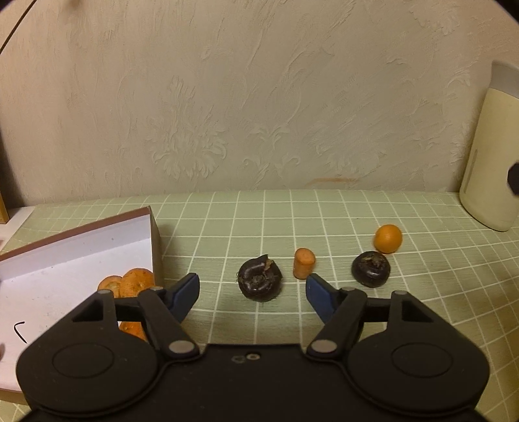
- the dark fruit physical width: 0.039 m
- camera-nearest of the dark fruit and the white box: The dark fruit
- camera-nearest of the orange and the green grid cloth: The orange
